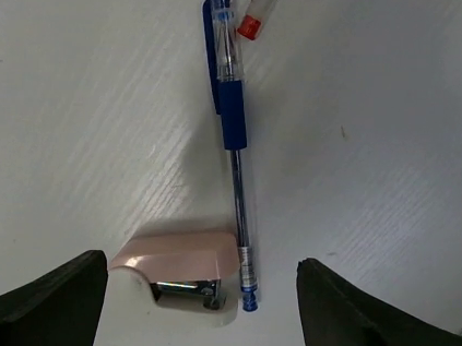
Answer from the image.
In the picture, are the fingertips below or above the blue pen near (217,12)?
The fingertips appear below the blue pen near (217,12) in the picture.
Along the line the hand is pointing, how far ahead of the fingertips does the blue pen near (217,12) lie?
Estimated 92 mm.
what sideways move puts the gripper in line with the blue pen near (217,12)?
That's 6 mm right.
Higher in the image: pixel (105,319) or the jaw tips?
In the image, the jaw tips appear higher than pixel (105,319).
